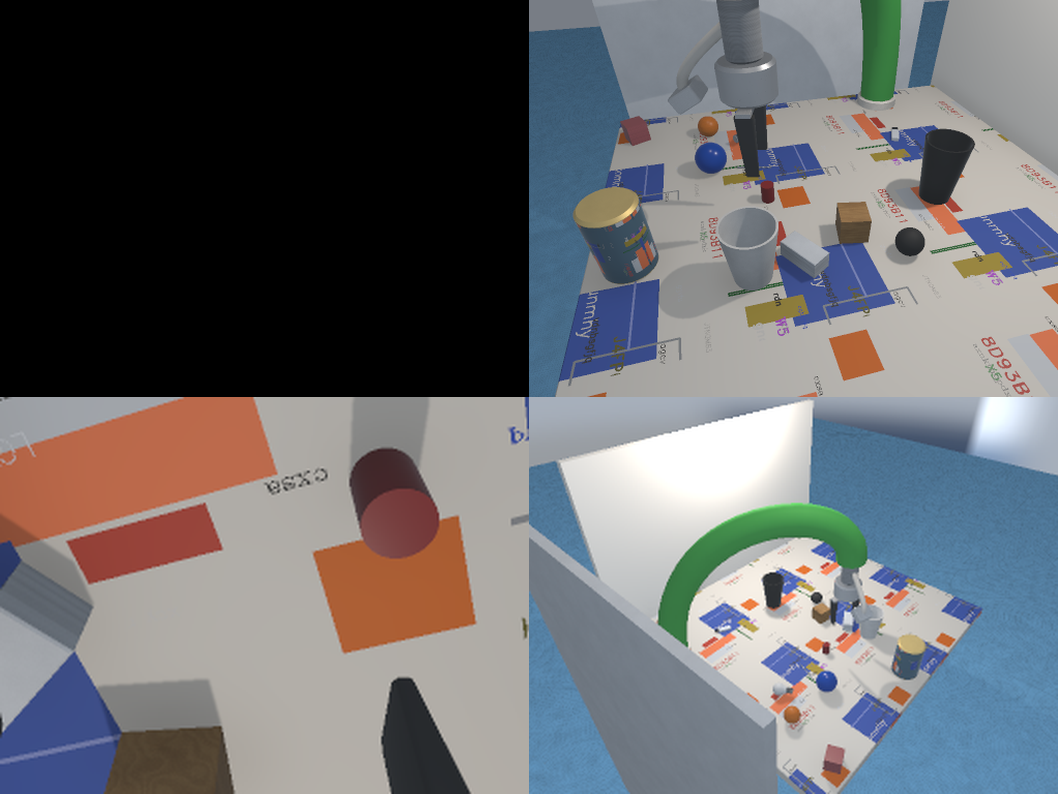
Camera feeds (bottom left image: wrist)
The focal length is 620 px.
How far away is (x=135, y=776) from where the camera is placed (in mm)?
243

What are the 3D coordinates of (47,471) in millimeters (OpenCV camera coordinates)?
(-70, -40, 199)

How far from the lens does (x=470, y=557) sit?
21.4cm

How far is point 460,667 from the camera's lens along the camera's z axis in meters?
0.24

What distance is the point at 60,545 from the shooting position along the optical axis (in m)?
0.21

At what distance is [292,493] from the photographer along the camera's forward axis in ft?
0.66

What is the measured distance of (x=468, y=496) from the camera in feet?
0.66

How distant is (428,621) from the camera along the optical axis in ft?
0.75

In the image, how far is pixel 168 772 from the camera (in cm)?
24.3

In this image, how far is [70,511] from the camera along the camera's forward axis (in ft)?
0.68
